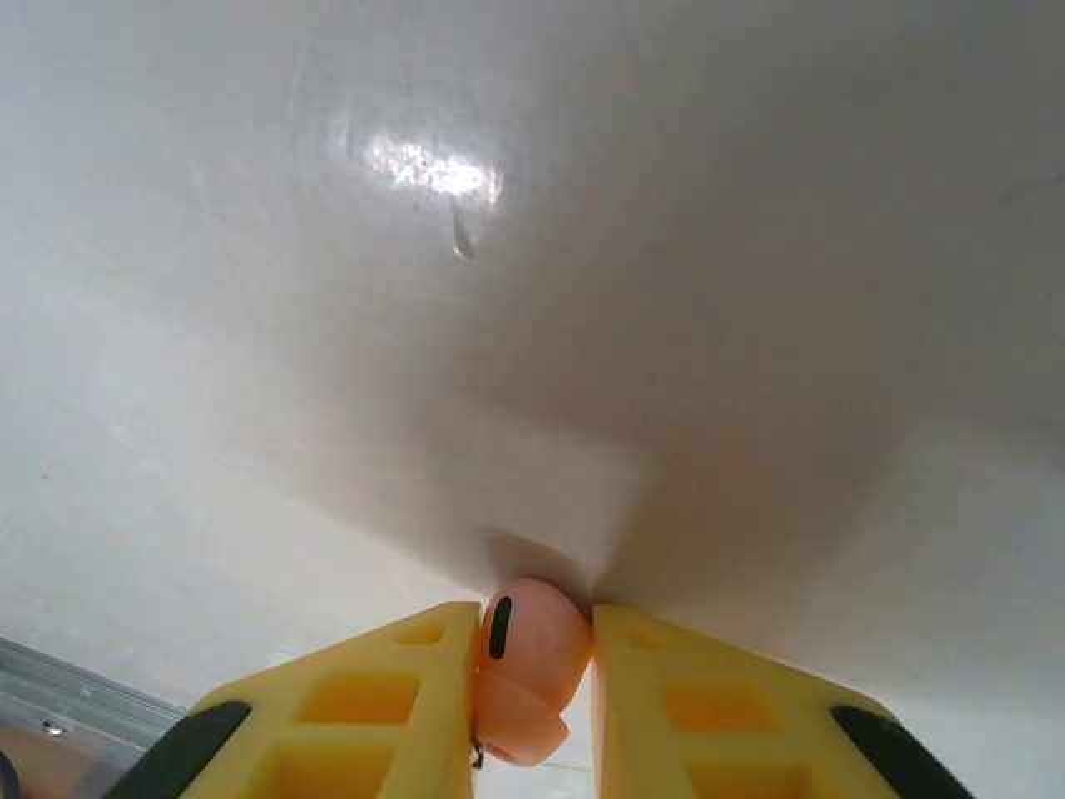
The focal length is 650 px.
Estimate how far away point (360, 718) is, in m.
0.071
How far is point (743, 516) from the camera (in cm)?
7.0
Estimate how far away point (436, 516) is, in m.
0.087
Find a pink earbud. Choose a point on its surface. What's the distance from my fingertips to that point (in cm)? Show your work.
Where the fingertips would meet: at (538, 634), depth ≈ 9.4 cm
Pink earbud: at (534, 648), depth ≈ 8.2 cm
Ahead = object depth − fingertip depth = 8.2 − 9.4 = -1.2 cm
Right of the fingertips ≈ -0.1 cm
Down from the fingertips ≈ -0.2 cm
Straight-line distance = √(ahead² + right² + down²) = √((-1.2)² + (-0.1)² + (-0.2)²) = 1.2 cm
